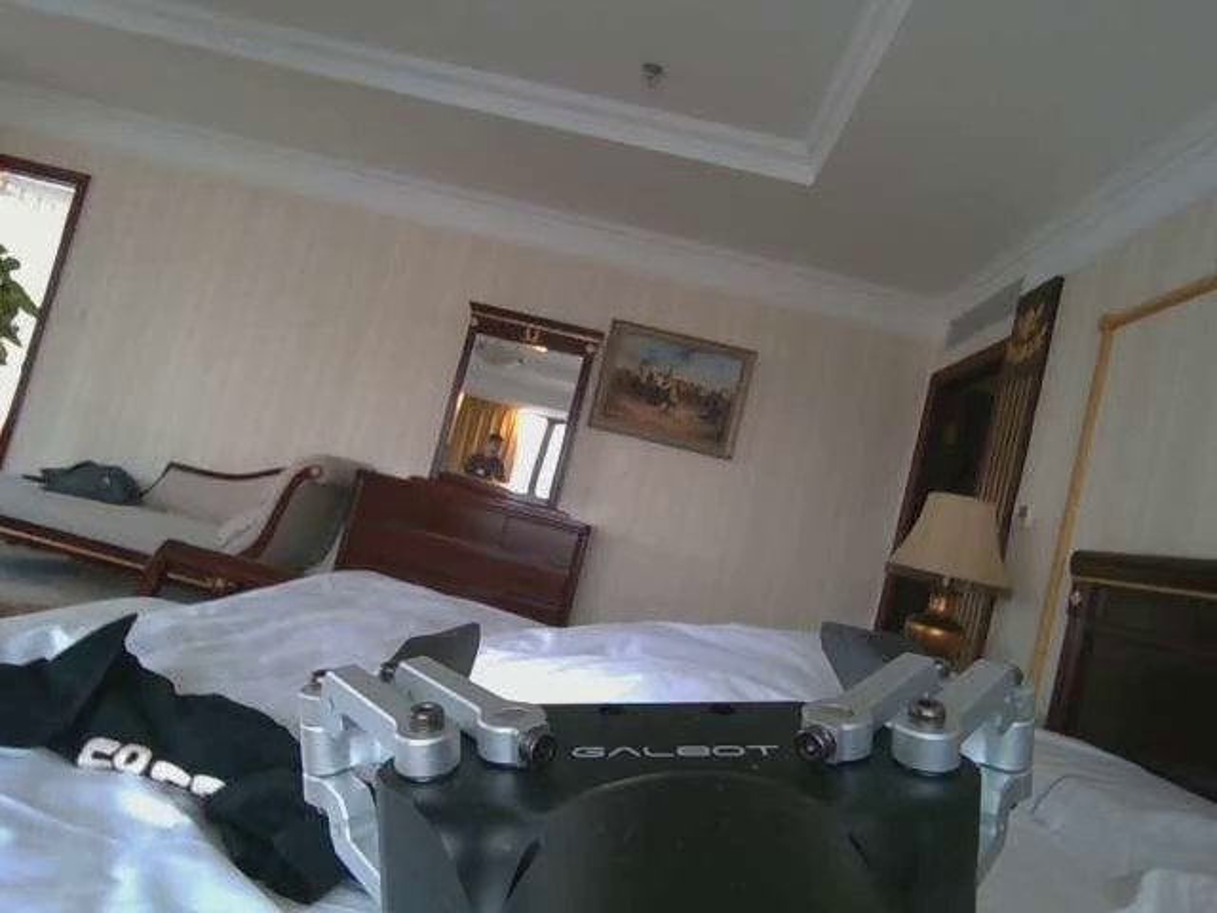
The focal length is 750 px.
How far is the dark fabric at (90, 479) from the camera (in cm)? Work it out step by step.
Real size: about 45.9 cm
Opposite edges: (42, 470), (139, 489)
Size in pixels = sqrt((139 - 42)^2 + (489 - 470)^2) = 99 px
Distance = focal length * real size / size in pixels = 750 * 45.9 / 99 = 347.7 cm
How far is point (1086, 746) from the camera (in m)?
1.75
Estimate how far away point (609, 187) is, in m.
3.46
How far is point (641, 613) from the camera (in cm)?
379.7
